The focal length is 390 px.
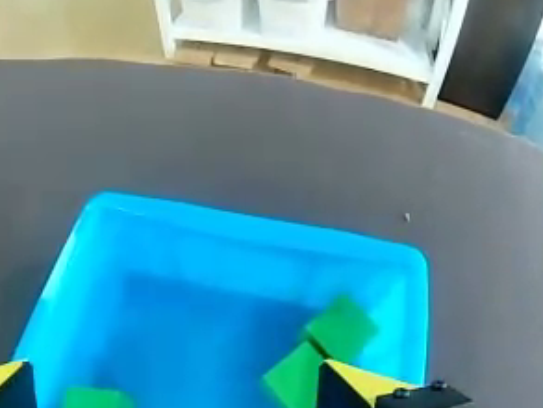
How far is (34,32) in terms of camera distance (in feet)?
5.889

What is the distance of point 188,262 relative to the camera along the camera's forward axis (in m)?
0.209

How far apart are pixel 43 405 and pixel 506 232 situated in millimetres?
333

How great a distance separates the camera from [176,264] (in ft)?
0.700

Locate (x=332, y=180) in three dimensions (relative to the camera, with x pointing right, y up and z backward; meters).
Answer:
(0.046, 0.017, -0.288)

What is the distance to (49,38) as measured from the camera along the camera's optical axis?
1741 mm

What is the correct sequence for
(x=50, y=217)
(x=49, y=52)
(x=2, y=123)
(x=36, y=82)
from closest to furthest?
(x=50, y=217)
(x=2, y=123)
(x=36, y=82)
(x=49, y=52)

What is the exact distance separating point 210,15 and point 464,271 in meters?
1.420

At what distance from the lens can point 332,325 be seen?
7.35 inches

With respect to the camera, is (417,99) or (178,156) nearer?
(178,156)

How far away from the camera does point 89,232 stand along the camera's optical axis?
0.176 meters

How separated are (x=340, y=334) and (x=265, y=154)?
0.158 m

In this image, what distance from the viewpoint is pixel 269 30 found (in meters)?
1.396

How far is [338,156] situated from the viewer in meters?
0.302

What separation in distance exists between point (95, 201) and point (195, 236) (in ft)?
0.176

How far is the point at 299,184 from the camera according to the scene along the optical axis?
0.285 m

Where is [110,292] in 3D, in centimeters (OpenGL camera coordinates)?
(-9.5, -5.2, -21.4)

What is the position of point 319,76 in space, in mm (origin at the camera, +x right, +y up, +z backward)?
(205, 503, -1505)

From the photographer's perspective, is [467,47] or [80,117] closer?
[80,117]

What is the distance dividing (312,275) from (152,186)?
143 millimetres

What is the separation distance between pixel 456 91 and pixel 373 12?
0.451m

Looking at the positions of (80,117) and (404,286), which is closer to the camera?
(404,286)

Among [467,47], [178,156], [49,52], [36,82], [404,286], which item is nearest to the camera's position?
[404,286]
